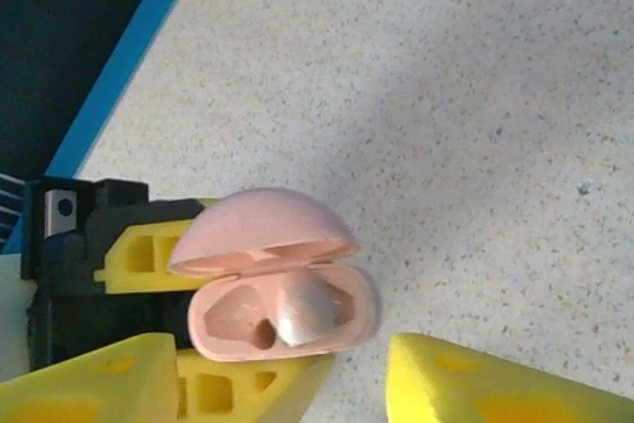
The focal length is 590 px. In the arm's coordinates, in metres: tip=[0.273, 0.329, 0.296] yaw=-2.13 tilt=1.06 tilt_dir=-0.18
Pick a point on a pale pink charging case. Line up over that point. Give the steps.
Pale pink charging case: at (258, 239)
Spot straight below the gripper: (588, 421)
Error right in the picture ≈ -0.020 m
Error up in the picture ≈ 0.031 m
Picture right, in the arm's axes = (cos(yaw), sin(yaw)) = (cos(-2.13), sin(-2.13)) = (-0.531, -0.848)
Picture up, in the arm's axes = (-sin(yaw), cos(yaw)) = (0.848, -0.531)
Move = error right * picture right + error up * picture up = -0.020 * (-0.531, -0.848) + 0.031 * (0.848, -0.531) = (0.037, 0.000) m
New position = tip + move = (0.273, 0.329) + (0.037, 0.000) = (0.310, 0.329) m
Length of the move = sqrt(0.037^2 + 0.000^2) = 0.037 m
Lined up before the move (within 0.02 m)? 0.037 >= 0.02, so no
